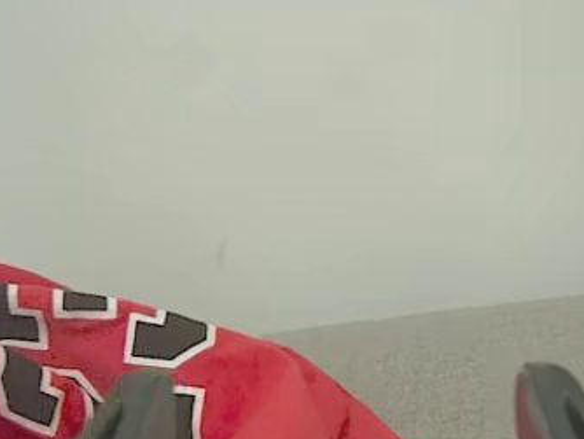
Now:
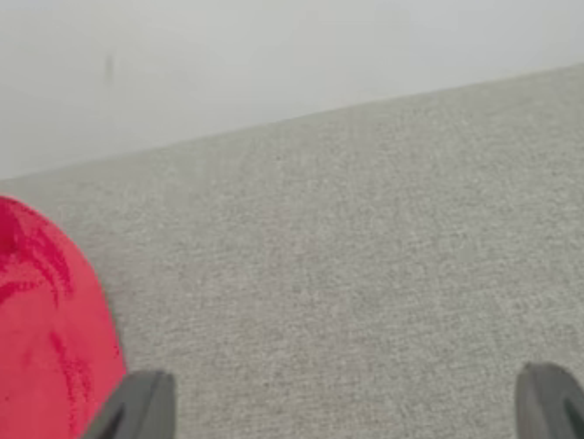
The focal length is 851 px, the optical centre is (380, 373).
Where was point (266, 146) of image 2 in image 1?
[370, 349]
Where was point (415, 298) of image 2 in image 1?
out of view
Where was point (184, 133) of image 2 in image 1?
[283, 316]
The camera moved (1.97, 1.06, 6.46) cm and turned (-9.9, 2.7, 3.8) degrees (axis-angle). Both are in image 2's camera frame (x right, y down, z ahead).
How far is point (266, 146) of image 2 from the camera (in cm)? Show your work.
Match in image 1: (370, 349)
Lens distortion: small
With the camera's turn undone = (370, 349) rotated by (9.9, -2.7, -3.8) degrees = (323, 202)
Parallax in x = 323 - 266 = 57 px
Pixels from centre = 323 - 380 = -57 px
Depth = (focal length * move right - pixels from centre * move ahead) / parallax = (851 * 1.97 - (-57) * 6.46) / 57 = (1676.47 - (-368.22)) / 57 = 2044.69 / 57 = 35.9 cm
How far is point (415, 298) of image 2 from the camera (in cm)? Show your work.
Match in image 1: out of view, so can't triangulate
Depth by eye ~ 23.7 cm
